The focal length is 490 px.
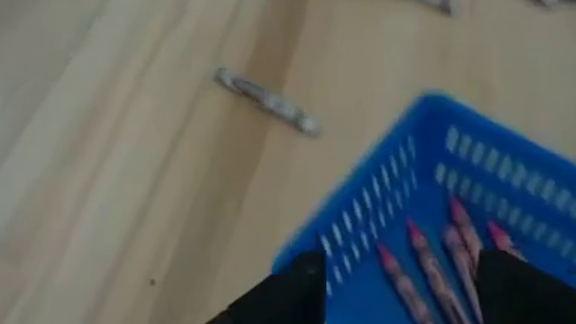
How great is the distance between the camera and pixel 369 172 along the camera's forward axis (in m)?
0.202

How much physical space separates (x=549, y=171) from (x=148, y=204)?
0.657 ft

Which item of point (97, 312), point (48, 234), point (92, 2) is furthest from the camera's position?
point (92, 2)

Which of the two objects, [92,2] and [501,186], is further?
[92,2]

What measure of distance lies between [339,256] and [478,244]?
0.069 metres

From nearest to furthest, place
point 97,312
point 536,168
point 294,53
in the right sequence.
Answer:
point 536,168
point 97,312
point 294,53

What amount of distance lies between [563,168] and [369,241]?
0.306 feet

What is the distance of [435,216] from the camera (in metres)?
0.239

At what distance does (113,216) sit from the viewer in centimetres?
27.0

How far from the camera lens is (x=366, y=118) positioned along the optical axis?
0.940 feet

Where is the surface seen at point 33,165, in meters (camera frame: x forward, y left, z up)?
(0.297, 0.140, -0.002)

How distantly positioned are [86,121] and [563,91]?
289 millimetres

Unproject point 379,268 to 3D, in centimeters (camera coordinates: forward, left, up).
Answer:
(22.8, -4.4, -5.1)

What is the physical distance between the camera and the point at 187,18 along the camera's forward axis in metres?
0.356

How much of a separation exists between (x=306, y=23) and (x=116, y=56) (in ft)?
0.412

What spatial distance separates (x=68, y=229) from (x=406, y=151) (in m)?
0.178

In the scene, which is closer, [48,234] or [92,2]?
[48,234]

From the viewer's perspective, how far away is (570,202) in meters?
0.193

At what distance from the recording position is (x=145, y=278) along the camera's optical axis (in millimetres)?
247

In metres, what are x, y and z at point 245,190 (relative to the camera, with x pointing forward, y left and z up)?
(0.268, 0.021, -0.016)

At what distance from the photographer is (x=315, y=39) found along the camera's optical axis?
330 millimetres

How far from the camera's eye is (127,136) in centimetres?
30.0

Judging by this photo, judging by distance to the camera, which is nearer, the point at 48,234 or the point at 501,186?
the point at 501,186
